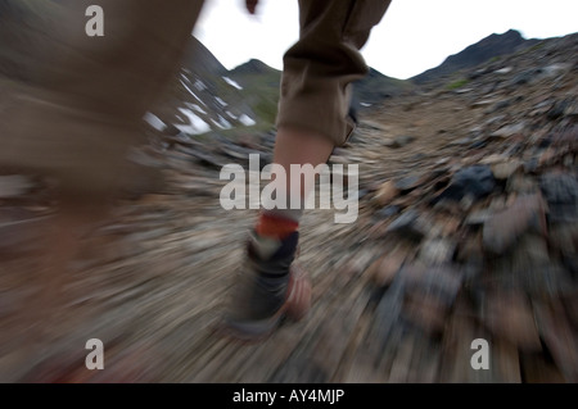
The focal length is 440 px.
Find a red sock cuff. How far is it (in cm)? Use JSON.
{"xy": [275, 226], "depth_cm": 95.0}
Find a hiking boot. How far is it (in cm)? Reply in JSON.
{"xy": [267, 289], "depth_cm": 96.2}
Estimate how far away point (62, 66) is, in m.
0.675
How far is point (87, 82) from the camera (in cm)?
67.9
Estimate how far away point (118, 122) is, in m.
0.705
